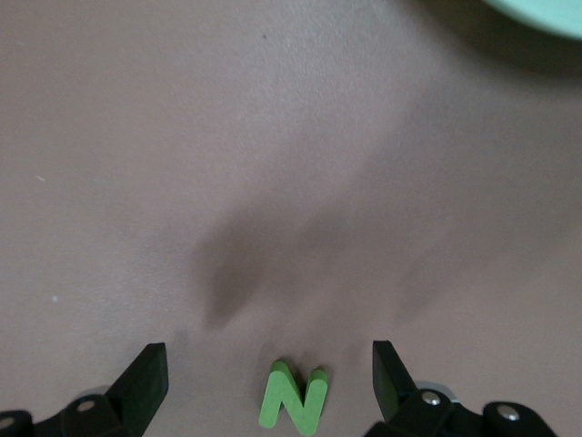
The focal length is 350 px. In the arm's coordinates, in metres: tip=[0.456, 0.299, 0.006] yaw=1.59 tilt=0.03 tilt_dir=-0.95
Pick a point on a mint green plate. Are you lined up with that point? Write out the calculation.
Mint green plate: pixel (546, 14)
Where the gripper would land: (271, 336)
Gap right in the picture ~ 0.105 m
Gap up in the picture ~ 0.136 m
Picture right, in the arm's axes = (cos(yaw), sin(yaw)) = (cos(1.59), sin(1.59)) = (-0.019, 1.000)
Picture up, in the arm's axes = (-sin(yaw), cos(yaw)) = (-1.000, -0.019)
Move = gap right * picture right + gap up * picture up = 0.105 * (-0.019, 1.000) + 0.136 * (-1.000, -0.019) = (-0.138, 0.102) m
New position = tip + move = (0.456, 0.299) + (-0.138, 0.102) = (0.318, 0.401) m
Length of the move = sqrt((-0.138)**2 + 0.102**2) = 0.172 m
Lined up (within 0.02 m)? 0.172 >= 0.02, so no
